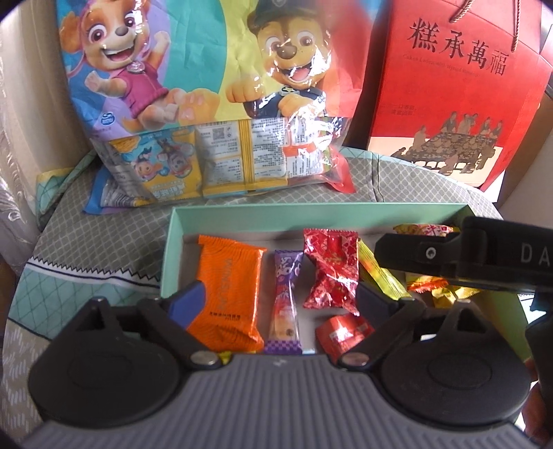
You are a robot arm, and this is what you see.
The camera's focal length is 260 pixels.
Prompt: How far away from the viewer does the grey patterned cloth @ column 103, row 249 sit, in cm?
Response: 24.9

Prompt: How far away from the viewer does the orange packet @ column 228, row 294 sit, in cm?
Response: 21.7

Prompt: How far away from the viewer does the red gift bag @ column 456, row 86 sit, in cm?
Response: 29.2

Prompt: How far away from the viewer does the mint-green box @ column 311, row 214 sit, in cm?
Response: 26.3

